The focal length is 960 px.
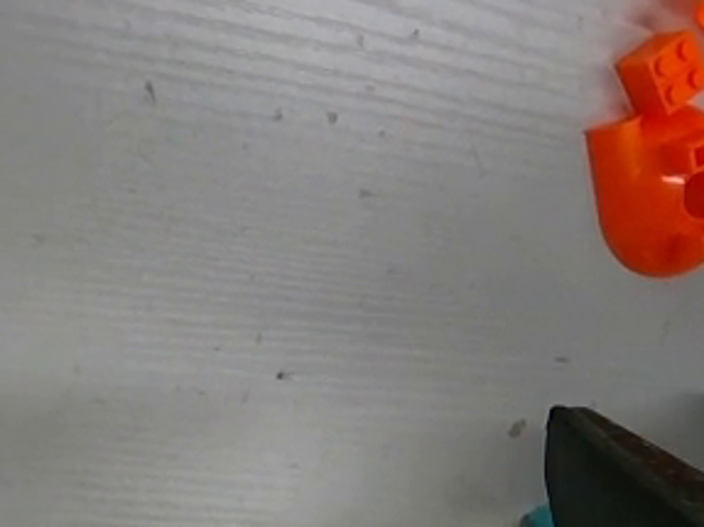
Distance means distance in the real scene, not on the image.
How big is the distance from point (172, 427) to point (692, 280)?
15.4cm

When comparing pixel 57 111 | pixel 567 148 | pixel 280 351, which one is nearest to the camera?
pixel 57 111

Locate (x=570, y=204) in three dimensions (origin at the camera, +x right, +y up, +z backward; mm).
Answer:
(57, 15, -260)

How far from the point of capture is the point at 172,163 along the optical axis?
217 mm

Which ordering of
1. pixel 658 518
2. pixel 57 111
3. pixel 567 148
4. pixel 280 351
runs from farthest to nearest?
pixel 567 148 → pixel 280 351 → pixel 57 111 → pixel 658 518

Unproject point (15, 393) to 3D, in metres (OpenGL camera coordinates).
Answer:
(-0.075, -0.029, -0.208)

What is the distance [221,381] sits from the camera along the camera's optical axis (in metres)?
0.227

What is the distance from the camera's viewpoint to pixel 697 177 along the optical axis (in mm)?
266

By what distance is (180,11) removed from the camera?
8.39 inches

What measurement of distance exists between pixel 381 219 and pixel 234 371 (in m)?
0.052

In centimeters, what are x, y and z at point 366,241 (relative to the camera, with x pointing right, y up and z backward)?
(0.3, 0.5, -23.8)

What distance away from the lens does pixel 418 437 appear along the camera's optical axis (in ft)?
0.822

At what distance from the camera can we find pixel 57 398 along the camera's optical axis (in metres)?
0.212

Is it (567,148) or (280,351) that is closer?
(280,351)

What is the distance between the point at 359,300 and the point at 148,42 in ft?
0.259

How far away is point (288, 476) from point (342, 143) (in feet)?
0.272

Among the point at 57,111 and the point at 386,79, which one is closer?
the point at 57,111

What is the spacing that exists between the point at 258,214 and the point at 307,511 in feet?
0.251

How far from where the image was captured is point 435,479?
0.254 meters

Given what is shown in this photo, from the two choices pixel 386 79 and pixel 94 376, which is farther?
pixel 386 79

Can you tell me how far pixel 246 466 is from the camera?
232 mm

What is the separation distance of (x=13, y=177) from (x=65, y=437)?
0.060 meters

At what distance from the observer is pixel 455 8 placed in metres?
0.240
